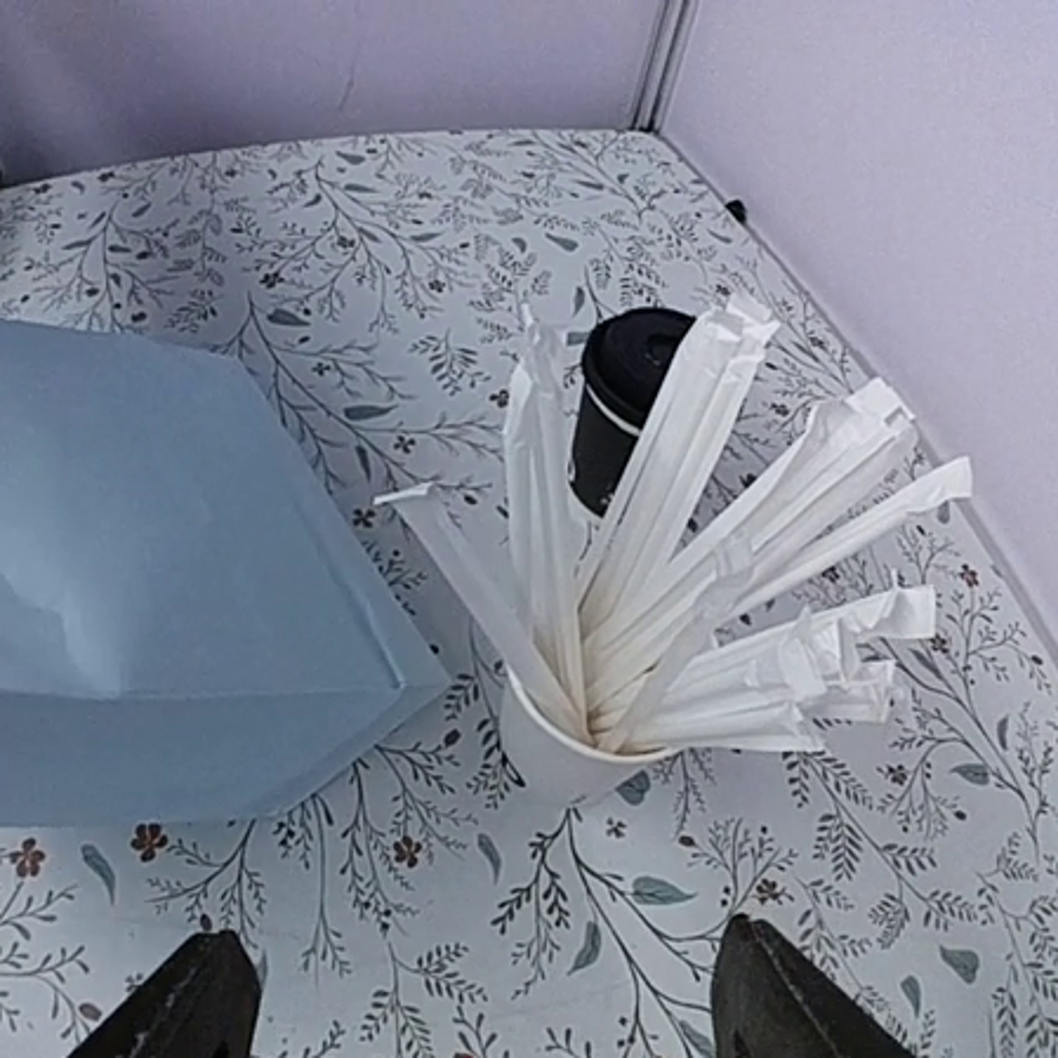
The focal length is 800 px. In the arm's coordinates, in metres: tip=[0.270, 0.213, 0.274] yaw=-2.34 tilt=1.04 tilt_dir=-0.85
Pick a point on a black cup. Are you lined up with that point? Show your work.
Black cup: pixel (630, 352)
Spot straight below the gripper: (397, 1021)
Error right in the image ~ 0.105 m
Error up in the image ~ 0.296 m
Image right, in the arm's axes = (cos(yaw), sin(yaw)) = (cos(-2.34), sin(-2.34)) = (-0.696, -0.718)
Image up, in the arm's axes = (-sin(yaw), cos(yaw)) = (0.718, -0.696)
Move = error right * image right + error up * image up = 0.105 * (-0.696, -0.718) + 0.296 * (0.718, -0.696) = (0.139, -0.281) m
Target = tip + move = (0.270, 0.213) + (0.139, -0.281) = (0.409, -0.068) m
Length of the move = sqrt(0.139**2 + (-0.281)**2) = 0.313 m
Lined up (within 0.02 m)? 0.313 >= 0.02, so no
